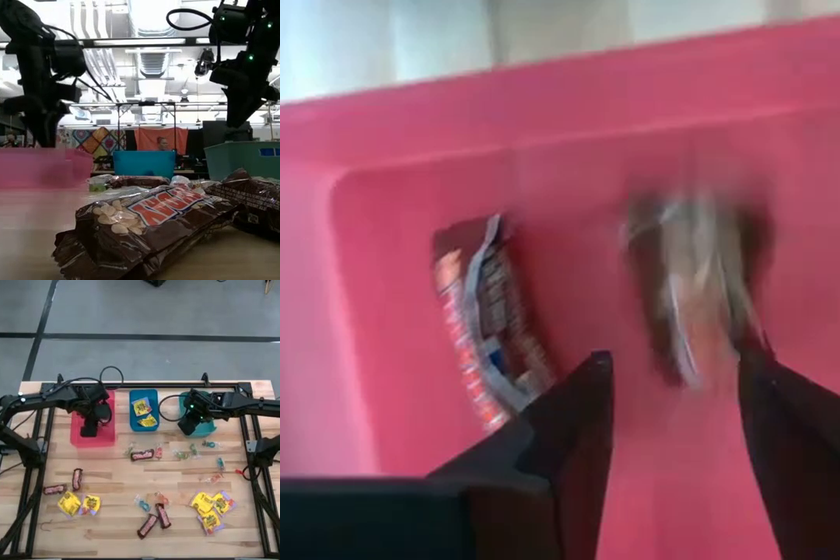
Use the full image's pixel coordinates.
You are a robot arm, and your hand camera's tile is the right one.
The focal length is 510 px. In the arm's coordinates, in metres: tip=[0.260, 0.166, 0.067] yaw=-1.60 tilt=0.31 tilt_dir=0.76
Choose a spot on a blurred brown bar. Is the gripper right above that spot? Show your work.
Blurred brown bar: pixel (694, 288)
Spot straight below the gripper: (705, 314)
Gap right in the picture ≈ -0.003 m
Gap up in the picture ≈ 0.009 m
Picture right, in the arm's axes = (cos(yaw), sin(yaw)) = (cos(-1.60), sin(-1.60)) = (-0.029, -1.000)
Picture up, in the arm's axes = (-sin(yaw), cos(yaw)) = (1.000, -0.029)
Move = gap right × picture right + gap up × picture up = -0.003 × (-0.029, -1.000) + 0.009 × (1.000, -0.029) = (0.009, 0.003) m
New position = tip + move = (0.260, 0.166) + (0.009, 0.003) = (0.269, 0.169) m
Length of the move = √(0.009² + 0.003²) = 0.009 m
Lined up (within 0.02 m)? 0.009 < 0.02, so yes
